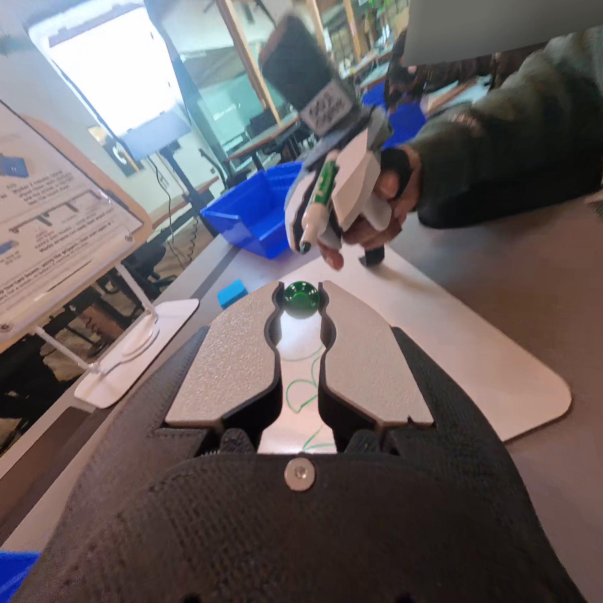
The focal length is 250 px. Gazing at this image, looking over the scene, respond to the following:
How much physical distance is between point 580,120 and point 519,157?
5.3cm

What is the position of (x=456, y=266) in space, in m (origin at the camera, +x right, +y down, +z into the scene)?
(0.172, -0.038, 0.280)

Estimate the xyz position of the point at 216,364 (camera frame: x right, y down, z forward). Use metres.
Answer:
(-0.027, 0.020, 0.079)

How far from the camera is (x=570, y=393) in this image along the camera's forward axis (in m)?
0.16

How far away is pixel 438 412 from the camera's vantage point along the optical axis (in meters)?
0.07

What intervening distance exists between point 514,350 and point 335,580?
0.727 ft

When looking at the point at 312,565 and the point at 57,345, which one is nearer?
the point at 312,565

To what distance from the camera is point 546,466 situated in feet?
0.47

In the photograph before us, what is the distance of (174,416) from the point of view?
0.06m

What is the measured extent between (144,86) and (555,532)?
93.5 centimetres

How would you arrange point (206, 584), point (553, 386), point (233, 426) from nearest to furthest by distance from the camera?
1. point (206, 584)
2. point (233, 426)
3. point (553, 386)

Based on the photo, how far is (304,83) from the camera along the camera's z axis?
0.685ft

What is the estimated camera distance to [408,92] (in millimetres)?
610

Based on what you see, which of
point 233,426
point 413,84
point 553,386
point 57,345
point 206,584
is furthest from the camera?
point 413,84

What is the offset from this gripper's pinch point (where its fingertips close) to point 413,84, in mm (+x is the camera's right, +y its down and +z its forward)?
(267, -508, 456)

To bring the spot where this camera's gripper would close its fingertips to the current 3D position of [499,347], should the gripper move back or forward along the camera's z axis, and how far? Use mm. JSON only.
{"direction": "forward", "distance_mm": 55}

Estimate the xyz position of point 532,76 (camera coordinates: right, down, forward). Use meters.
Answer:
(0.219, -0.214, 0.241)

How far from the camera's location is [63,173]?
392 millimetres

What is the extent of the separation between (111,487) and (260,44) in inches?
254.96

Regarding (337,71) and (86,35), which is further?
(86,35)

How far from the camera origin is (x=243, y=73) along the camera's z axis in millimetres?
4931

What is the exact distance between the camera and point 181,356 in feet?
0.27

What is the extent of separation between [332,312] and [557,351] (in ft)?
0.62

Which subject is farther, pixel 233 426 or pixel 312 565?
pixel 233 426

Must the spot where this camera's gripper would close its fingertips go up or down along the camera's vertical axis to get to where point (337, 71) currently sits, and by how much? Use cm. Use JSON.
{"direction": "up", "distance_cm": 18.0}

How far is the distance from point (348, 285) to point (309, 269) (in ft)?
0.31

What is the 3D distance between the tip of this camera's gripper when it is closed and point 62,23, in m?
0.69
